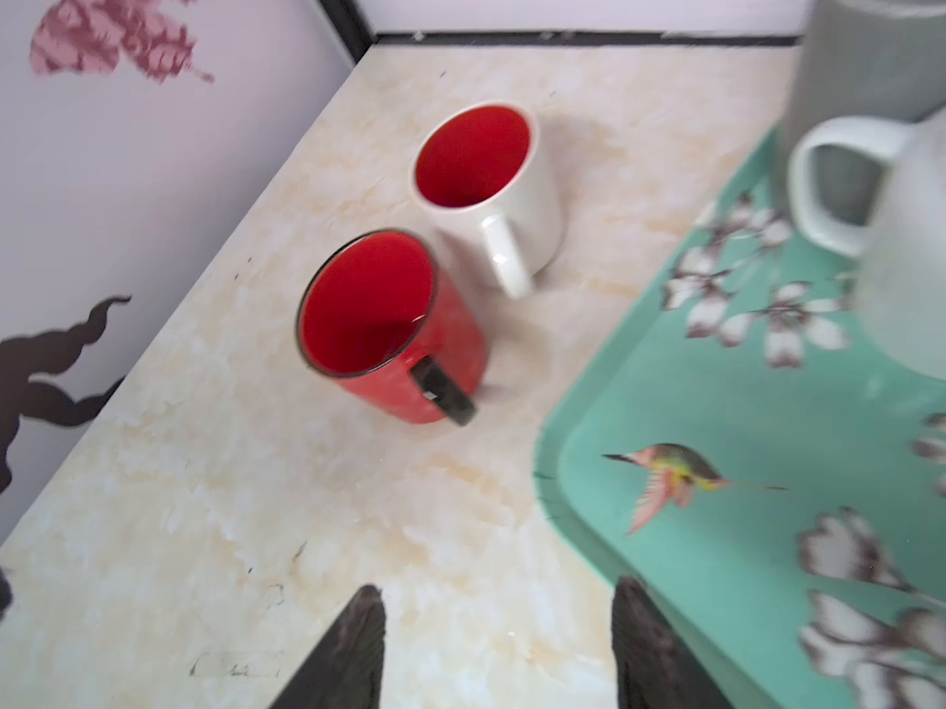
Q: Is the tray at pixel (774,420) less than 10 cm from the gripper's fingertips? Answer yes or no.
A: no
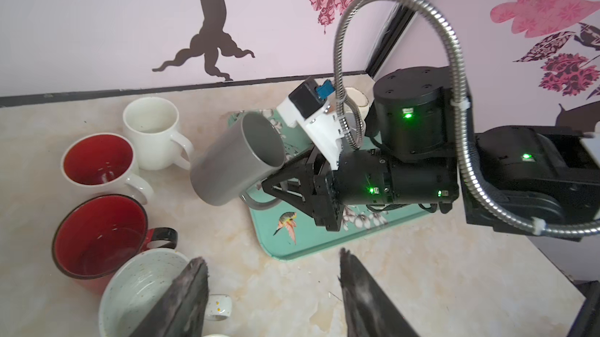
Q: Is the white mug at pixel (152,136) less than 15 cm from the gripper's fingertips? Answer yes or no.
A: no
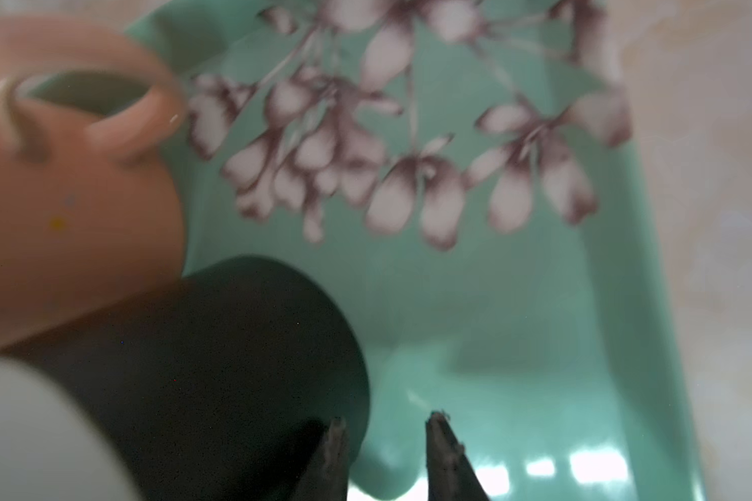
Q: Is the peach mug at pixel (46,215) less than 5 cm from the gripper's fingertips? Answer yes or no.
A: no
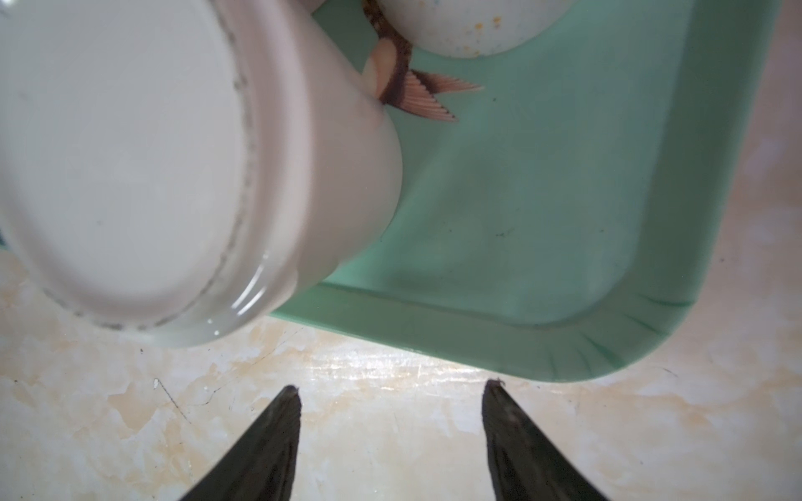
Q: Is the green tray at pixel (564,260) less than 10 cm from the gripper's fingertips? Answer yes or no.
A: yes
